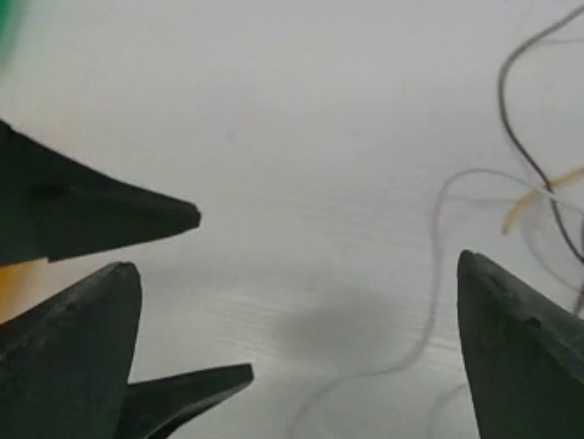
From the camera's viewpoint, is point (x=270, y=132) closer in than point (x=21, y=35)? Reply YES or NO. YES
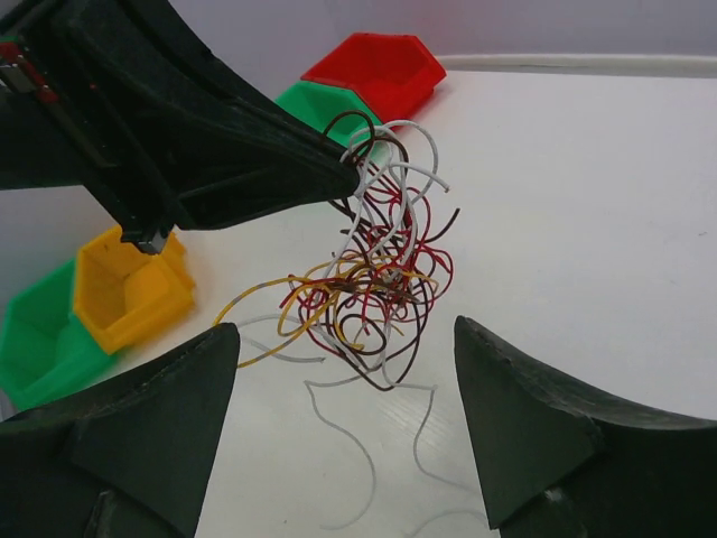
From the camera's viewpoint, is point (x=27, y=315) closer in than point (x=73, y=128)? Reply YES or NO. NO
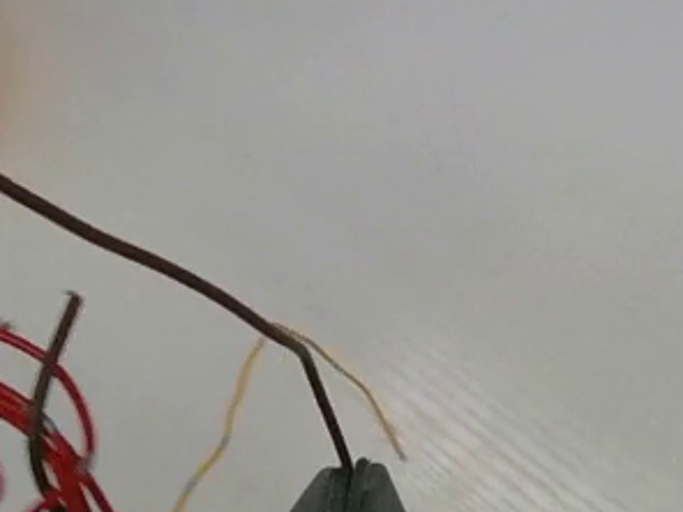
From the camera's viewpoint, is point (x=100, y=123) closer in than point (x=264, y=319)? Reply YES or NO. NO
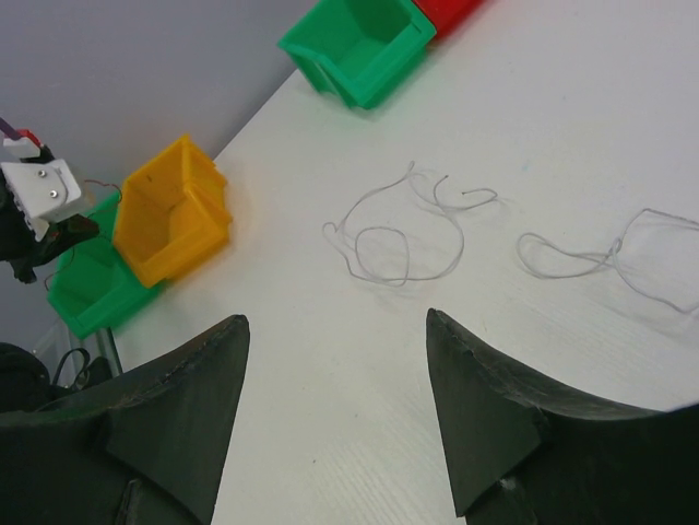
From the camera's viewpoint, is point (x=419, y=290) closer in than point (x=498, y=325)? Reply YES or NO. NO
